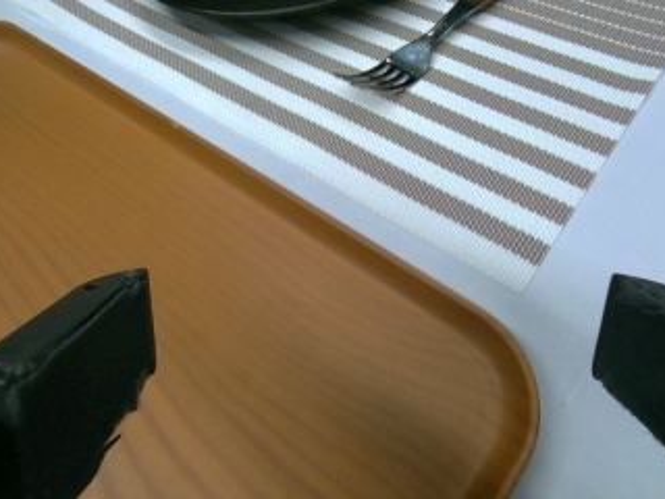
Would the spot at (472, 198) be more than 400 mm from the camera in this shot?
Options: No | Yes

No

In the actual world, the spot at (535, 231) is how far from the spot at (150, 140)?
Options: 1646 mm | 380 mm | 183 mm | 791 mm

183 mm

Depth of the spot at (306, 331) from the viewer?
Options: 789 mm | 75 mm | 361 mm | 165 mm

165 mm

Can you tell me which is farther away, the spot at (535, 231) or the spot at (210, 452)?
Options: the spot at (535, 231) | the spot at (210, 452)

the spot at (535, 231)

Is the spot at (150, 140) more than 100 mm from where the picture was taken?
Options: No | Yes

Yes

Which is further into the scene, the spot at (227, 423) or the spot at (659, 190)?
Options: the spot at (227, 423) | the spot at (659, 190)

the spot at (659, 190)

